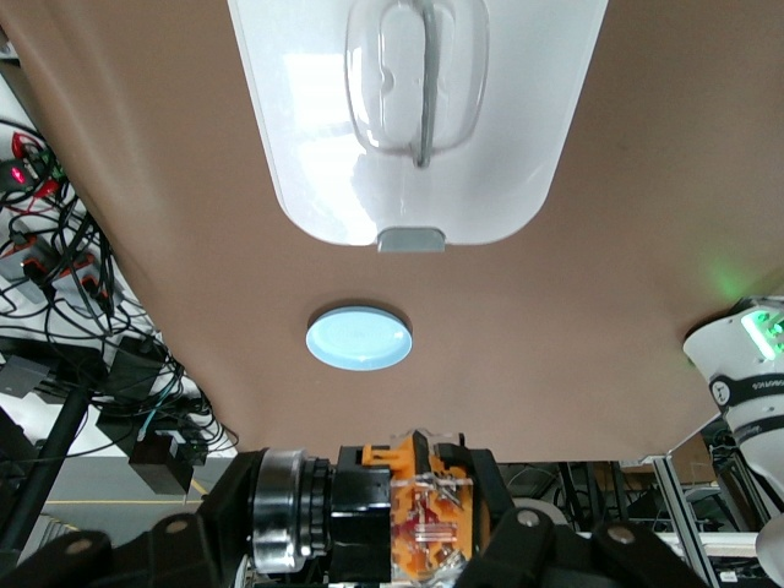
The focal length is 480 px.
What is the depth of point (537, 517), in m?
0.11
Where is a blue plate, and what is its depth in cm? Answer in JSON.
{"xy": [352, 337], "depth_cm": 86.1}
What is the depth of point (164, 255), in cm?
69.5
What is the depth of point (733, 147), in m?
0.55
